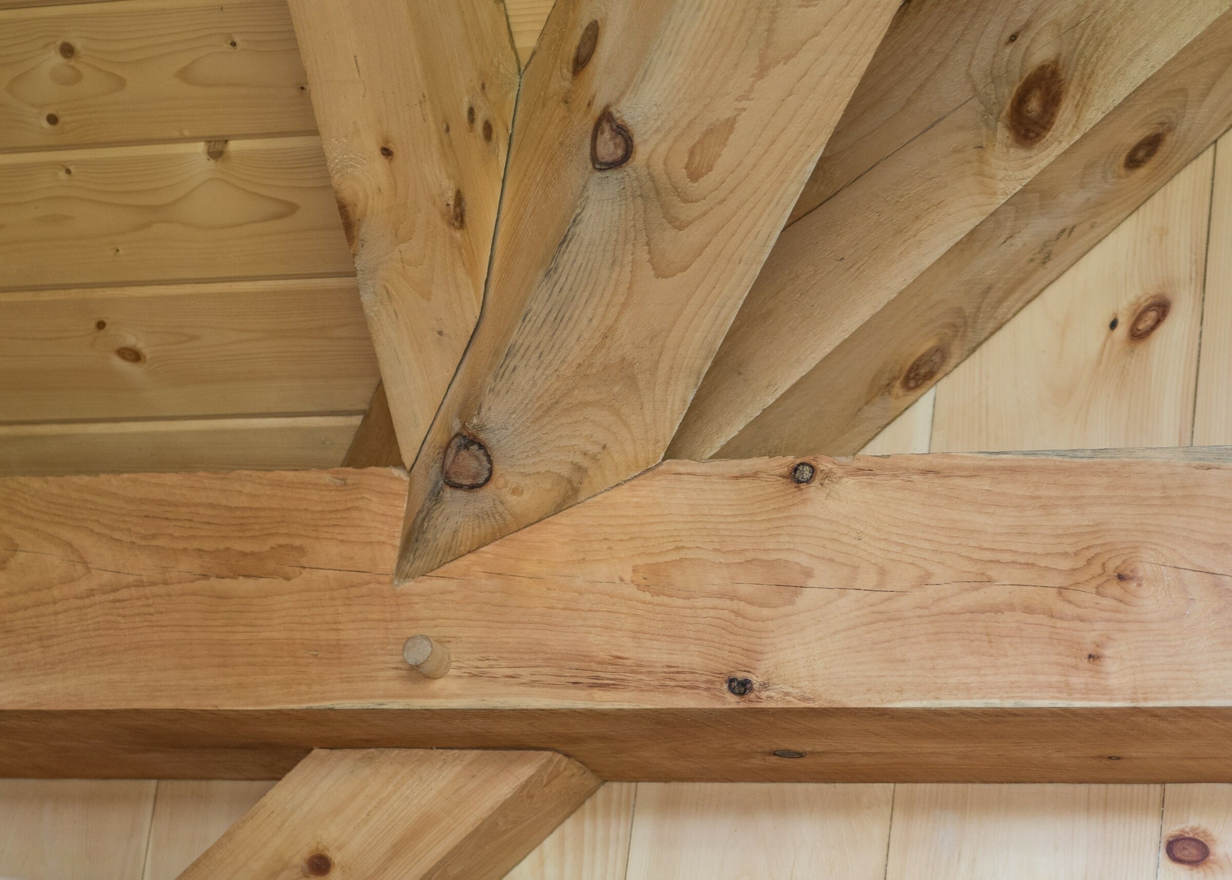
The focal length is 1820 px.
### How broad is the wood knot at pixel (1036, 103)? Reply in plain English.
It measures about 0.04 m.

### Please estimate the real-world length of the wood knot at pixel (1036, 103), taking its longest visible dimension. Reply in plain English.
0.07 m.

